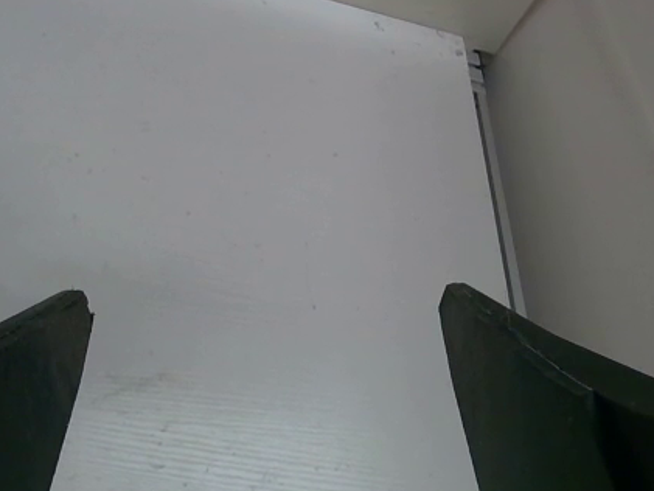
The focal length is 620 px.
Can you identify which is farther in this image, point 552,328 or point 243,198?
point 552,328

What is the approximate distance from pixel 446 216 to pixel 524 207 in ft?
0.349

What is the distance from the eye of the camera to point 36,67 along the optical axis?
0.503 m

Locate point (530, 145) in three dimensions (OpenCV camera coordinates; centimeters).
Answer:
(20.8, -10.3, 63.9)

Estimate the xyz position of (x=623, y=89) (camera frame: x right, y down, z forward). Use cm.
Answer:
(24.9, -13.2, 52.5)

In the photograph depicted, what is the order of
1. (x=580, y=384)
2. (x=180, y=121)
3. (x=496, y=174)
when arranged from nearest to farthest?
1. (x=580, y=384)
2. (x=180, y=121)
3. (x=496, y=174)

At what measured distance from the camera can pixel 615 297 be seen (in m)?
0.494

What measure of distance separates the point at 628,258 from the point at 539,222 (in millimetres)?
121

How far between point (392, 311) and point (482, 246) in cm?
12.2

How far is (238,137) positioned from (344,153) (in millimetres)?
100

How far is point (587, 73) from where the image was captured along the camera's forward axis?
0.574 meters

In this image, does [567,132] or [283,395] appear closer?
[283,395]

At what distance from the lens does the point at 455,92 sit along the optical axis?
667mm

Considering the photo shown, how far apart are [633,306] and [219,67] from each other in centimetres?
40.6

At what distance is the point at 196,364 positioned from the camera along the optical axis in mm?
424

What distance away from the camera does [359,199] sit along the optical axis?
54.6 cm

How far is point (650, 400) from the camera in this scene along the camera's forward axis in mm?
81

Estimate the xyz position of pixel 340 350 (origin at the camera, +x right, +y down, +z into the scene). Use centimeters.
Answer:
(1.0, 7.8, 46.7)

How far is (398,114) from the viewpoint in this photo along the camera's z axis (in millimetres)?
619

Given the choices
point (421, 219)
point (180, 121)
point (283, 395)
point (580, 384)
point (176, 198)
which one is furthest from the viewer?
point (421, 219)

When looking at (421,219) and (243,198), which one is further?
(421,219)

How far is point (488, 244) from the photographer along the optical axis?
0.570 metres

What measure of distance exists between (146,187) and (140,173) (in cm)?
1.4
